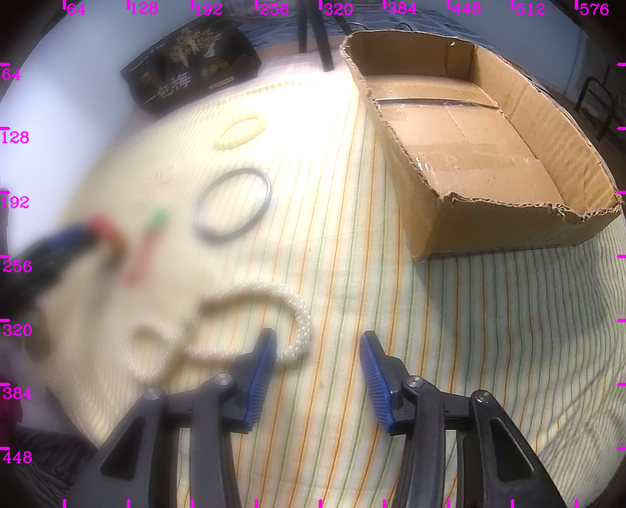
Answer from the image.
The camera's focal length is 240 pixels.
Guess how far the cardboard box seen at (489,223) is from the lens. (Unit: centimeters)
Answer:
8.2
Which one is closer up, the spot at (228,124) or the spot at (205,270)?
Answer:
spot at (205,270)
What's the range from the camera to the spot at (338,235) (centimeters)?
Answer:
15.1
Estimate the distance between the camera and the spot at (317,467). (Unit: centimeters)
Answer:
10.5
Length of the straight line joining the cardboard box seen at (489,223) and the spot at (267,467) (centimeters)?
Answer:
17.7
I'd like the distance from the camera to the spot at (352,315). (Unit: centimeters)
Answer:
13.3
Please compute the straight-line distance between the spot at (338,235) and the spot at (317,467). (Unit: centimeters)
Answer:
14.4
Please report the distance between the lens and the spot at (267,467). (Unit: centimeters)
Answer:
10.9
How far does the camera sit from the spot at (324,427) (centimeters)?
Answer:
11.4
